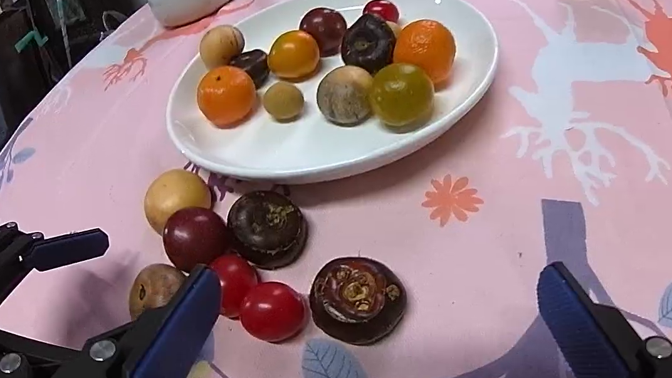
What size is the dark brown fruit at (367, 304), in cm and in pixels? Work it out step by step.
Physical size ~ 4.2 cm
Endpoints: (313, 282), (401, 318)
Apparent size = sqrt((401 - 313)**2 + (318 - 282)**2) = 95 px
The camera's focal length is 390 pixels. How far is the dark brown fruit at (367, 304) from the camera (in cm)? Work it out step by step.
Depth = focal length * physical size / apparent size = 390 * 4.2 / 95 = 17.2 cm
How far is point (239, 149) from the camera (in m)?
0.26
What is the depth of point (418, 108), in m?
0.23
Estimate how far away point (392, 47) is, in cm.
26.5
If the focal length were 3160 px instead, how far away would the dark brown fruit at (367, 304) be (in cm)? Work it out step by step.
Depth = focal length * physical size / apparent size = 3160 * 4.2 / 95 = 139.7 cm
